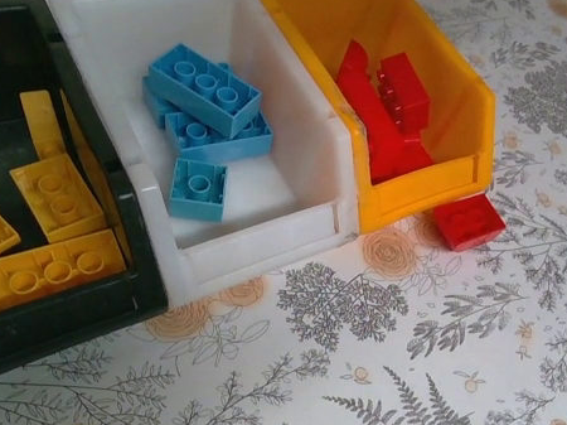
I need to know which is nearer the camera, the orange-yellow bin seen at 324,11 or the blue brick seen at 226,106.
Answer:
The nearer one is the blue brick.
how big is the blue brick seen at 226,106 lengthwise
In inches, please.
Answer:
I'd put the blue brick seen at 226,106 at 2.7 inches.
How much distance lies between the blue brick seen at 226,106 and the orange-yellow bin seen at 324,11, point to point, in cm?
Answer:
The distance is about 11.7 centimeters.
